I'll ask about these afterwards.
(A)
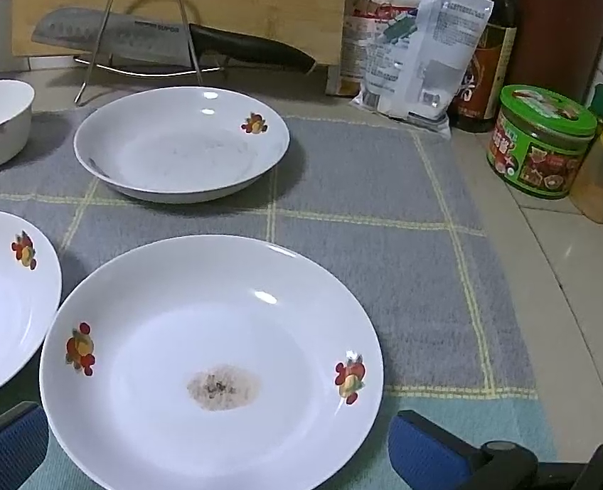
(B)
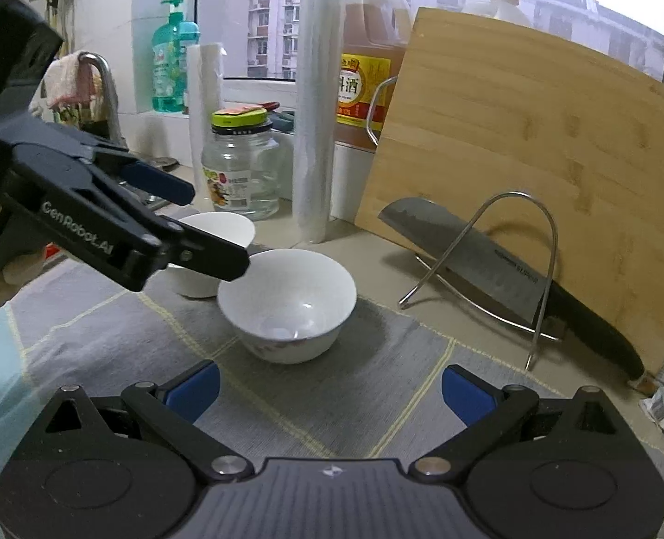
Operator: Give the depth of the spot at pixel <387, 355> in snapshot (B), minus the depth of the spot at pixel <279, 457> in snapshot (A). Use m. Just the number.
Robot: 0.039
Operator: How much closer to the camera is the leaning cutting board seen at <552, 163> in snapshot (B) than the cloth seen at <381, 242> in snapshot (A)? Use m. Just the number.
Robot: 0.154
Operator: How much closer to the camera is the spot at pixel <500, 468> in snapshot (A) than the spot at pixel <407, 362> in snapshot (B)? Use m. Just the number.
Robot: 0.196
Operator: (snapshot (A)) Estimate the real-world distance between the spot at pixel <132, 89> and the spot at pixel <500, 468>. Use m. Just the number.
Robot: 0.561
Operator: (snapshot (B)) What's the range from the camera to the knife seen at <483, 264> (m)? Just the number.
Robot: 0.279
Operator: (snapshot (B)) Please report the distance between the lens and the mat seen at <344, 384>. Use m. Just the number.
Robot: 0.257
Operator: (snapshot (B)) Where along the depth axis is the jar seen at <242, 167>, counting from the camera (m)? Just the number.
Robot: 0.408
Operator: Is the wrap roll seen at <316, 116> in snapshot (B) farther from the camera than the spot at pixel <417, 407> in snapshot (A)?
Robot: Yes.
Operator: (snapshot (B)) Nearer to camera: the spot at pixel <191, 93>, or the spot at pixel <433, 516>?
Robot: spot at pixel <433, 516>
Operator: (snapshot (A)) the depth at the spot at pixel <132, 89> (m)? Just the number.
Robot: 0.551
